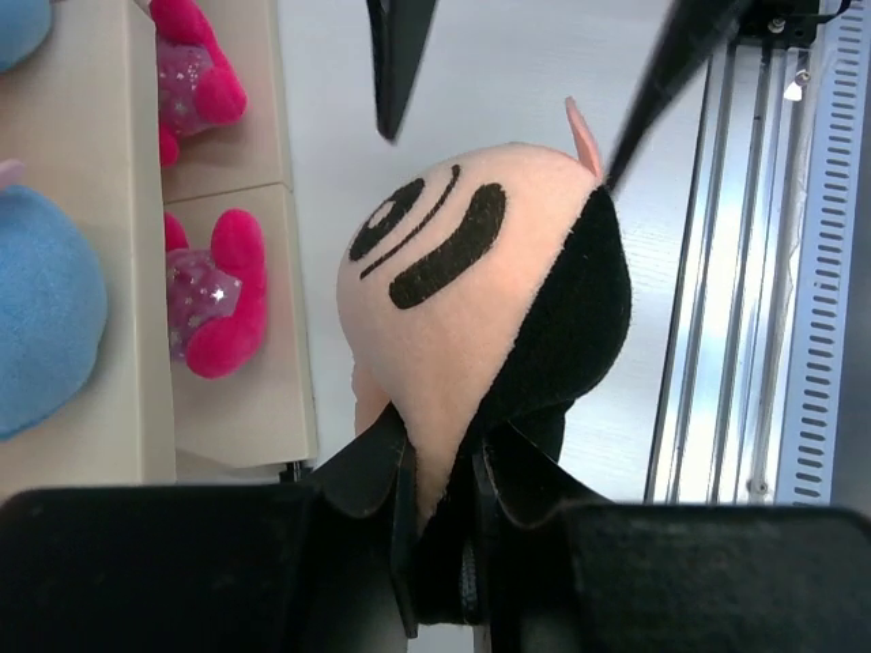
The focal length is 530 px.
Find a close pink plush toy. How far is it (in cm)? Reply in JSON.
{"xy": [215, 285], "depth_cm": 37.0}
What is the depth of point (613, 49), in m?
0.480
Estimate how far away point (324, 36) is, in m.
0.502
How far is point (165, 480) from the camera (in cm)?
21.5
